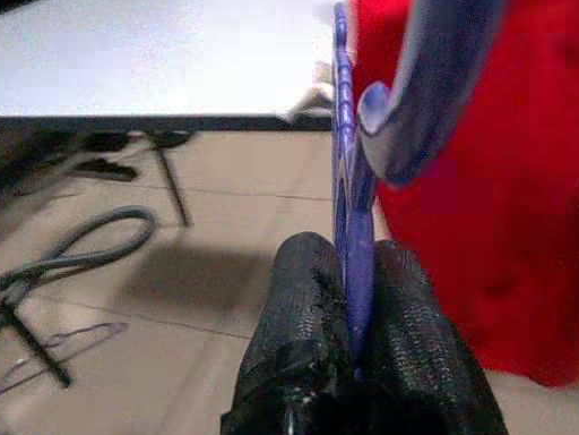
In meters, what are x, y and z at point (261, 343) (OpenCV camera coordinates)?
(-0.004, 0.018, 0.064)

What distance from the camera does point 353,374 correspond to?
0.204ft

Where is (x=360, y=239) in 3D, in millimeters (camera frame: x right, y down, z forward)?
(11, 4, 74)

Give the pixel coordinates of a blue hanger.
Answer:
(348, 204)

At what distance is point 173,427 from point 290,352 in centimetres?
92.4

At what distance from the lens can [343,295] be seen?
0.072 m

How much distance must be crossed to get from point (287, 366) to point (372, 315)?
1.7 centimetres

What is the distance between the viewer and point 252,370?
6.1 cm

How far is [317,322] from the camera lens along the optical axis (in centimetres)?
6.4

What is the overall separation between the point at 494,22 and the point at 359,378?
0.053 m

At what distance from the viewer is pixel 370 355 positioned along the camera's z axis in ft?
0.211

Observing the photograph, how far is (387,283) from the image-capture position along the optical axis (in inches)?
2.83

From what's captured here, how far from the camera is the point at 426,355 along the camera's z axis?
60 mm

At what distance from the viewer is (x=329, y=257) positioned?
79mm
